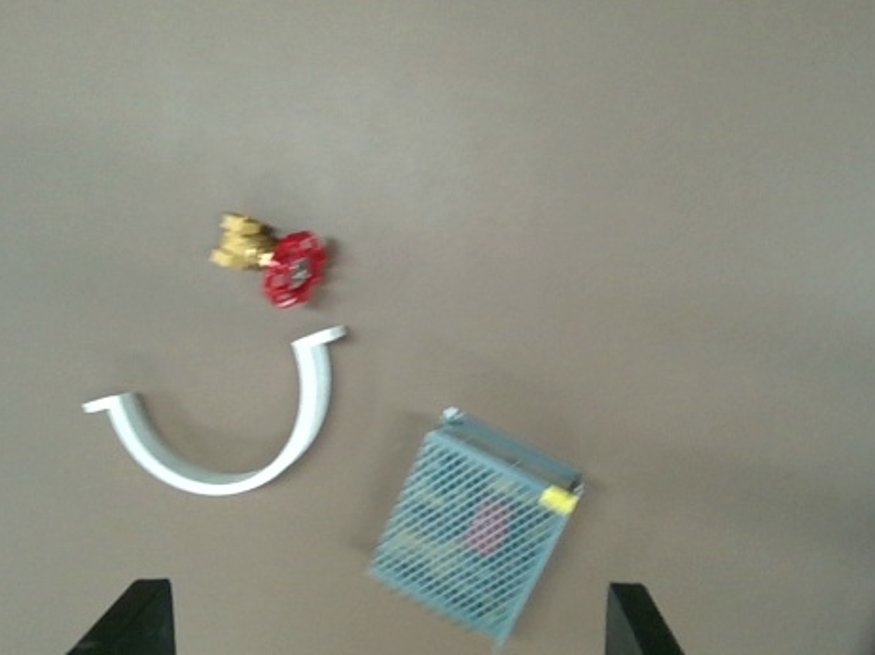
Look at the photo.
With respect to the gripper tips, the lateral displacement of the half-hidden white bracket at <146, 445> is 0.200m to the left.
In the pointing direction, the distance still to close between the jaws and the half-hidden white bracket at <146, 445> is 0.364m.
